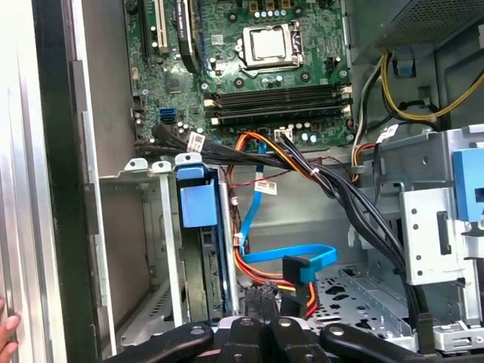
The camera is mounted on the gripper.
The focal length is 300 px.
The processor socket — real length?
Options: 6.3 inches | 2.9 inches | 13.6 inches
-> 2.9 inches
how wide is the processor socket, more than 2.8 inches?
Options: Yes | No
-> No
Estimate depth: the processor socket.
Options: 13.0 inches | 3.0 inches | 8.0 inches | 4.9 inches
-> 13.0 inches
